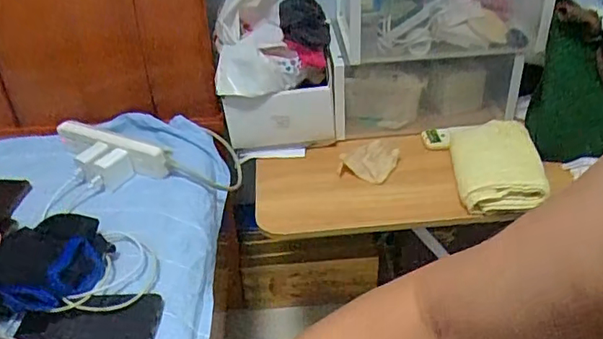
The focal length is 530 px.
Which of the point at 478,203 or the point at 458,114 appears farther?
the point at 458,114

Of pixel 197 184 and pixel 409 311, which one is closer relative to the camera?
pixel 409 311

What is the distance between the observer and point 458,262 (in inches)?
14.11

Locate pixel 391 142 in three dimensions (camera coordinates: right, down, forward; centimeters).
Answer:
(16.0, -4.8, 94.6)

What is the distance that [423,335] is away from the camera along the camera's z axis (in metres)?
0.359

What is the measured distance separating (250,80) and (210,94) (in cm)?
17.2

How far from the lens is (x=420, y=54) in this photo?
35.32 inches

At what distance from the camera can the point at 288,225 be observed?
814 millimetres

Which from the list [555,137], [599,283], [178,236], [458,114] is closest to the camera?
[599,283]

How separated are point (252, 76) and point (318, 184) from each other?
21.1cm

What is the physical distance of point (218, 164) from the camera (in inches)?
35.54

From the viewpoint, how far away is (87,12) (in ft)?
3.058

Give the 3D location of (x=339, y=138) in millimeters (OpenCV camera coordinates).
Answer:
(69, -57, 969)

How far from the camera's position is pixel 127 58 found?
3.192 feet

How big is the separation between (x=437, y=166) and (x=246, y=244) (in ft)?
1.621

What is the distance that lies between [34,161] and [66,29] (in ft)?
0.817

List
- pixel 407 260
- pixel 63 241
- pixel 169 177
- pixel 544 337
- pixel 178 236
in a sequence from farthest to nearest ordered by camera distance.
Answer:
pixel 407 260, pixel 169 177, pixel 178 236, pixel 63 241, pixel 544 337

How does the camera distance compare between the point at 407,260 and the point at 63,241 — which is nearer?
the point at 63,241

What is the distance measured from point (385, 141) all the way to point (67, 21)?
0.612 metres

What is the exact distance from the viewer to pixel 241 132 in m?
0.939

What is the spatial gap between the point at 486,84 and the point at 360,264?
0.490 meters

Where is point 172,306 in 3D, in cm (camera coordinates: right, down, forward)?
(-15.4, 16.5, 64.1)

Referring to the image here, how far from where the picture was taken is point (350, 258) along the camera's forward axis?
3.989 ft
